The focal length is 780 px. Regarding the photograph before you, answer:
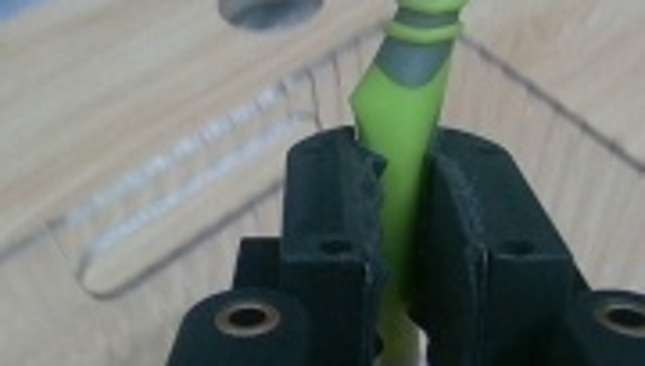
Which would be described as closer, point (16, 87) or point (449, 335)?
point (449, 335)

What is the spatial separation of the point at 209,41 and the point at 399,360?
267mm

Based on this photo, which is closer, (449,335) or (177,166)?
(449,335)

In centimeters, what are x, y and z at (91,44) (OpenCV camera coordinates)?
(-10.5, -6.2, 35.1)

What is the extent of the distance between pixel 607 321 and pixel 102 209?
3.31 inches

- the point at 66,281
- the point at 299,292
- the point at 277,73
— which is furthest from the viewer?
the point at 277,73

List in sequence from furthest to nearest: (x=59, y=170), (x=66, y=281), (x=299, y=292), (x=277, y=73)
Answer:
(x=277, y=73), (x=59, y=170), (x=66, y=281), (x=299, y=292)

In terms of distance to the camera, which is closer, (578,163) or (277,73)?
(578,163)

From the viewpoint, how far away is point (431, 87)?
0.097 metres

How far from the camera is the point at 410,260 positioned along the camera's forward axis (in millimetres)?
103

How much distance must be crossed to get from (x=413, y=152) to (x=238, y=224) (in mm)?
61

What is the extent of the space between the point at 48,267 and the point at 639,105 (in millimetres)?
243

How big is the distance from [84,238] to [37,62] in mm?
240

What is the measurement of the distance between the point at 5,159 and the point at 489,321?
0.265 metres

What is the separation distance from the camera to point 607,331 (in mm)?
71

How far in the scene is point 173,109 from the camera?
31.8cm

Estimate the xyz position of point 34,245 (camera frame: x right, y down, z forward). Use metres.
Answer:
(-0.045, 0.010, 0.122)

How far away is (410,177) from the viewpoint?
0.101m

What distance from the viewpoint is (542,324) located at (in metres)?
0.079

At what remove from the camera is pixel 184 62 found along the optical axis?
33.7 centimetres

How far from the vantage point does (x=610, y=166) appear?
138mm

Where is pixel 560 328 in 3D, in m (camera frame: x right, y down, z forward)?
(0.023, 0.014, 0.074)

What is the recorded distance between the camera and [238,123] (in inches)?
5.45
